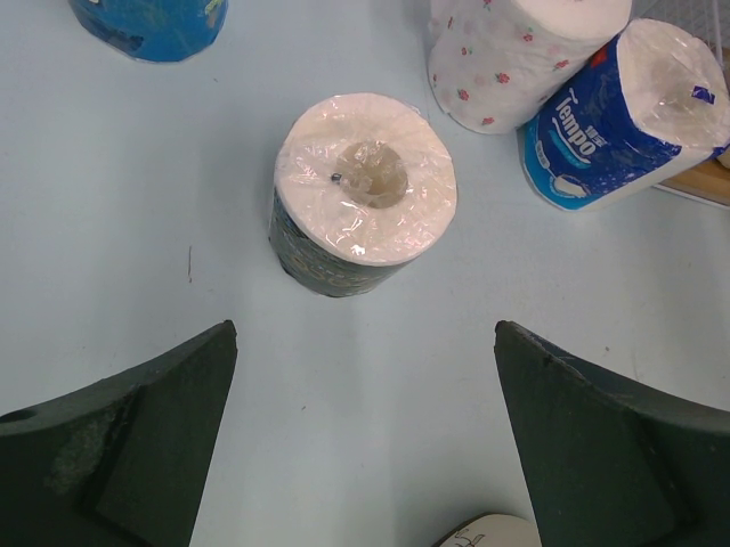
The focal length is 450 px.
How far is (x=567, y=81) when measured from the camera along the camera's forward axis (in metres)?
0.333

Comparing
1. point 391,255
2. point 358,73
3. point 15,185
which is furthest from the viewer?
point 358,73

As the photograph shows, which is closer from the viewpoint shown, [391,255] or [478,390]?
[391,255]

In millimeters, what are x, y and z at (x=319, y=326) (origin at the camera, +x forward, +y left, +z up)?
(313, 34, -35)

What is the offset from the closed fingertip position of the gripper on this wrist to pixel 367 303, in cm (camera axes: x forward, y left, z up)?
(17.6, -0.1, -0.2)

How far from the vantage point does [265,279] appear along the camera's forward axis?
1.016 ft

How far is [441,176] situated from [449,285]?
0.119 m

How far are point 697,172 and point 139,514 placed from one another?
0.519 metres

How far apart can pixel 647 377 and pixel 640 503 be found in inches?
14.32

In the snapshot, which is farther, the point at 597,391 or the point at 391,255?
the point at 391,255

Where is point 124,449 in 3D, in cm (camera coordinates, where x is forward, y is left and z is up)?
(8.2, 4.5, -3.2)

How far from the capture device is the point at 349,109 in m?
0.241

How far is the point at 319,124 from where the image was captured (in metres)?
0.234

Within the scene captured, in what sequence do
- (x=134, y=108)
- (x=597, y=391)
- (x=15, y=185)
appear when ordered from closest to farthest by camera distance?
1. (x=597, y=391)
2. (x=15, y=185)
3. (x=134, y=108)

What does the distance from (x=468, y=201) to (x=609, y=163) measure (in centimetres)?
10.6

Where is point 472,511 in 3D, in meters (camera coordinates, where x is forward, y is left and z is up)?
(0.312, -0.073, -0.165)

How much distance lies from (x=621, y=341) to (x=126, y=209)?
399 mm

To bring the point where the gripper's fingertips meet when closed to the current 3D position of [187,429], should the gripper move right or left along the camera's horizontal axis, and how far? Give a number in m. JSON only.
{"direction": "left", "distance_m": 0.043}

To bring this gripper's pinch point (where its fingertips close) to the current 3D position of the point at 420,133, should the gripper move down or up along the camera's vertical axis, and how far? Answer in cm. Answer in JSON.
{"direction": "up", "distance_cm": 9.8}

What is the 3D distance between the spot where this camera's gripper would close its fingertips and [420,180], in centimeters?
12.1

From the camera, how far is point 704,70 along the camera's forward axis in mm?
311

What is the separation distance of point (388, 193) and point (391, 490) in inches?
7.88

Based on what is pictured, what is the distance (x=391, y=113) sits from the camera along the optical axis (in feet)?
0.813

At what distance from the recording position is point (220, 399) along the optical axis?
135mm

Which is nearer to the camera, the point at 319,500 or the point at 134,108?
the point at 319,500

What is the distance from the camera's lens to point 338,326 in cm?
31.6

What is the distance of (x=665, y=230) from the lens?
0.418m
